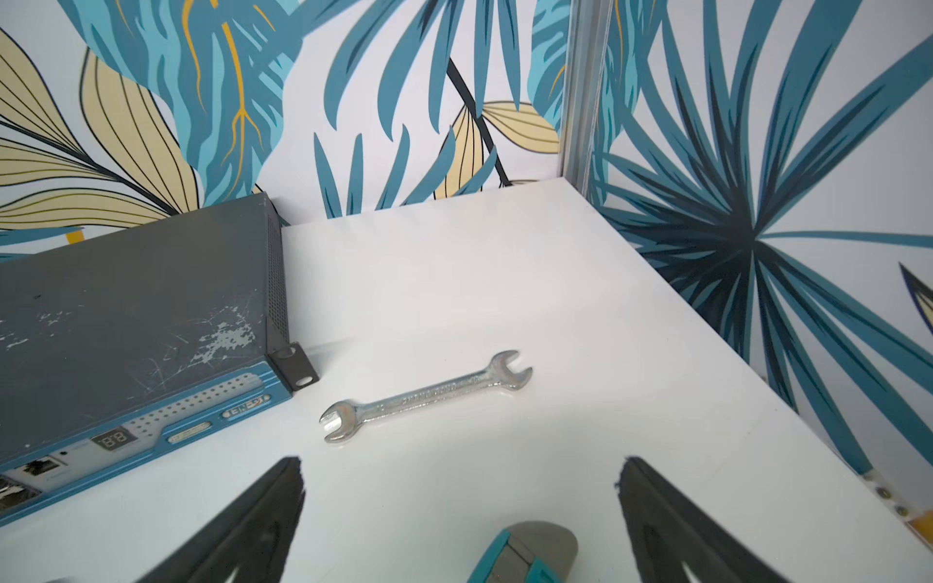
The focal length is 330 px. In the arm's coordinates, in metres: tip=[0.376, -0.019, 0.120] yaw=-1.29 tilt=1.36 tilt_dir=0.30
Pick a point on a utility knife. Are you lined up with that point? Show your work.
Utility knife: at (525, 553)
Going straight down, the gripper lands at: (482, 570)
Error right in the image ≈ 0.020 m
Error up in the image ≈ 0.006 m
Image right, in the arm's axes = (cos(yaw), sin(yaw)) = (cos(-1.29), sin(-1.29)) = (0.277, -0.961)
Image up, in the arm's axes = (-sin(yaw), cos(yaw)) = (0.961, 0.277)
Move = error right × image right + error up × image up = 0.020 × (0.277, -0.961) + 0.006 × (0.961, 0.277) = (0.011, -0.018) m
Goal = tip + move = (0.376, -0.019) + (0.011, -0.018) = (0.387, -0.037) m
Length of the move = √(0.011² + (-0.018)²) = 0.021 m
Lined up (within 0.02 m)? 0.021 ≥ 0.02, so no
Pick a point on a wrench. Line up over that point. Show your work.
Wrench: at (427, 396)
Going straight down, the gripper lands at: (482, 570)
Error right in the image ≈ -0.036 m
Error up in the image ≈ 0.098 m
Image right, in the arm's axes = (cos(yaw), sin(yaw)) = (cos(-1.29), sin(-1.29)) = (0.277, -0.961)
Image up, in the arm's axes = (-sin(yaw), cos(yaw)) = (0.961, 0.277)
Move = error right × image right + error up × image up = -0.036 × (0.277, -0.961) + 0.098 × (0.961, 0.277) = (0.084, 0.062) m
Goal = tip + move = (0.376, -0.019) + (0.084, 0.062) = (0.460, 0.043) m
Length of the move = √(0.084² + 0.062²) = 0.104 m
Lined up before moving (within 0.02 m)? 0.104 ≥ 0.02, so no
